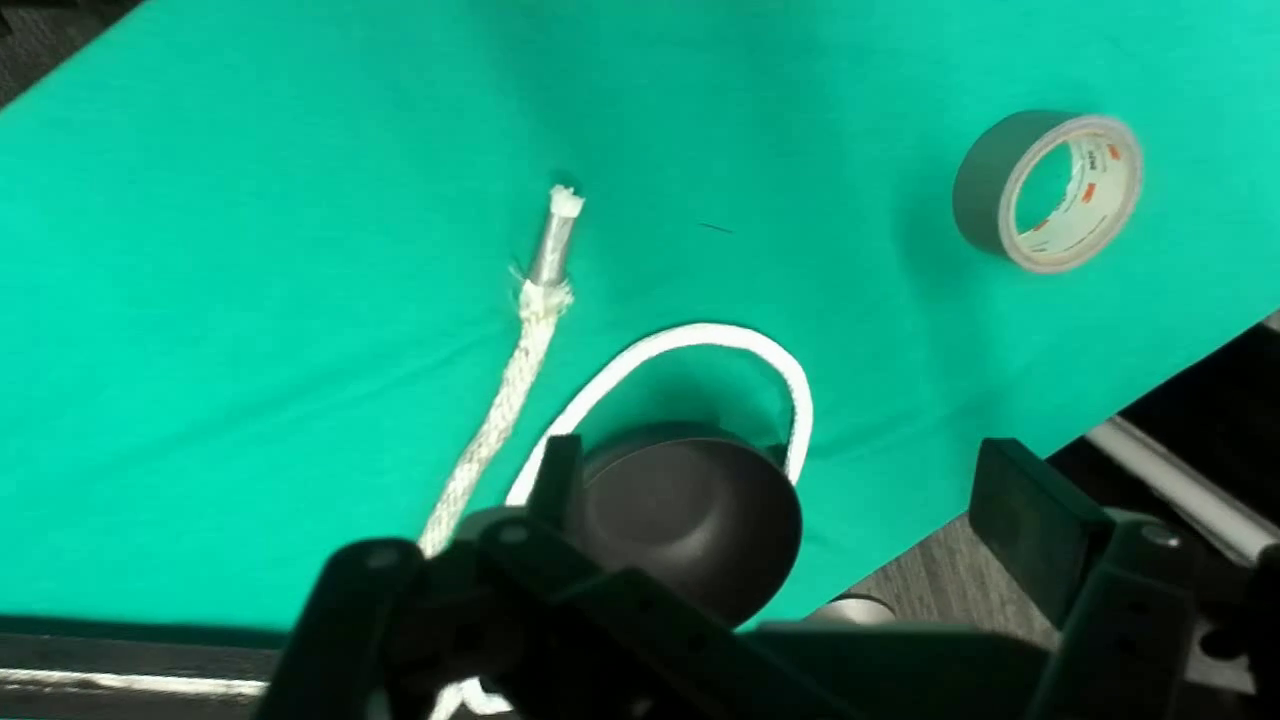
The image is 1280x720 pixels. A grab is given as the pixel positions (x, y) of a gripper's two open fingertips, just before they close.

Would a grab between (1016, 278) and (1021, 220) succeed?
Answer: Yes

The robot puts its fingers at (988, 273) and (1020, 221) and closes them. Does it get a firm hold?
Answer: Yes

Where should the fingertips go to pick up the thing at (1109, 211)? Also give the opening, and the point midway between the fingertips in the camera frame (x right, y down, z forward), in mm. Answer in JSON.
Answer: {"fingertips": [[996, 273], [1019, 224]], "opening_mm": 35, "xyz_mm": [245, -78, 495]}

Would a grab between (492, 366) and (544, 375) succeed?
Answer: Yes

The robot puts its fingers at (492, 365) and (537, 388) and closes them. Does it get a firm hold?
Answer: Yes

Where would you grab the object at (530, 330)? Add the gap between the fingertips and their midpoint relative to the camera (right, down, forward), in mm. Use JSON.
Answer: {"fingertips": [[486, 368], [544, 385]], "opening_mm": 40, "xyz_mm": [-83, 8, 478]}

